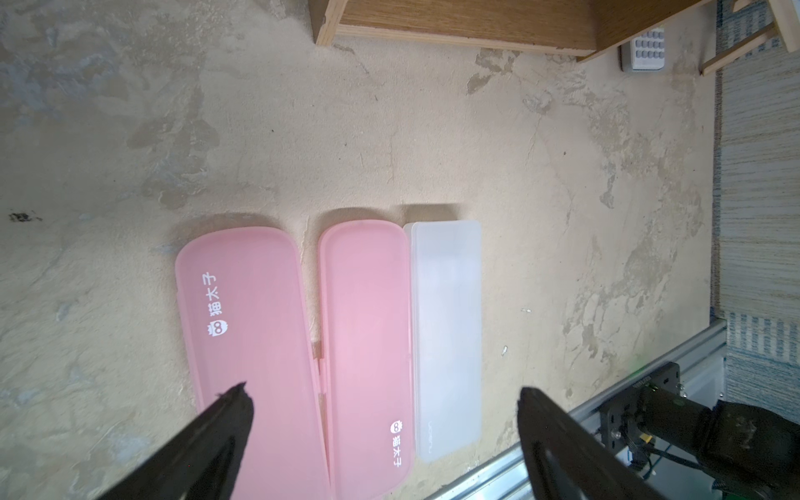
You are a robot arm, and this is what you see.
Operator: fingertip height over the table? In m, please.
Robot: The tips are 0.139 metres up.
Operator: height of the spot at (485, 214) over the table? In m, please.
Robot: Its height is 0.000 metres.
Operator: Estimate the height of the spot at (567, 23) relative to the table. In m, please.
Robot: It's 0.024 metres up.
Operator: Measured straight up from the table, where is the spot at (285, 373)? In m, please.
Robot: Its height is 0.019 metres.
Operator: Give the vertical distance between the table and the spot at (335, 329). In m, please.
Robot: Its height is 0.017 metres.
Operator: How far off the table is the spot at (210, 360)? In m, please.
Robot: It's 0.020 metres up.
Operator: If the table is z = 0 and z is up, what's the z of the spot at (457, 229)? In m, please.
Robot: It's 0.015 metres up.
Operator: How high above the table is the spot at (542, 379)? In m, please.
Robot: It's 0.000 metres up.
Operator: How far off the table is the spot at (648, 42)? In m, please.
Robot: It's 0.018 metres up.
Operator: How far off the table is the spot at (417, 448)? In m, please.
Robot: Its height is 0.018 metres.
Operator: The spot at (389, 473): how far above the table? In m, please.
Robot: It's 0.017 metres up.
